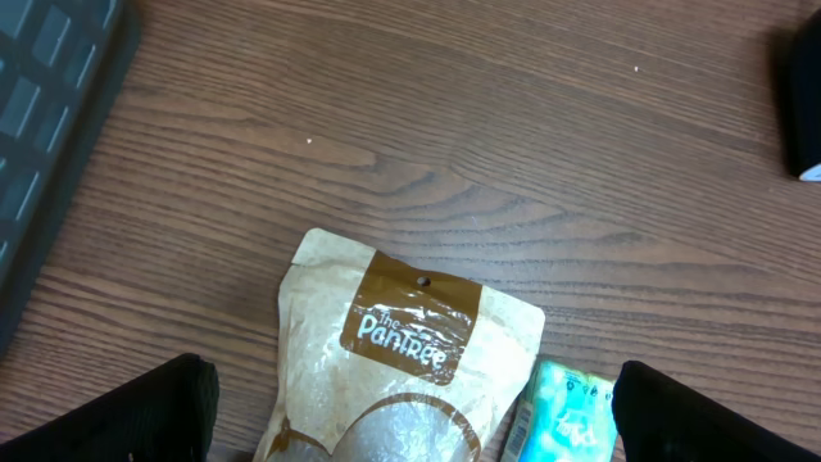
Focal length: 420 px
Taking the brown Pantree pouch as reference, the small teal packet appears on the right side in the photo.
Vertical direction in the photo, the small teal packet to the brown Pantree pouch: up.
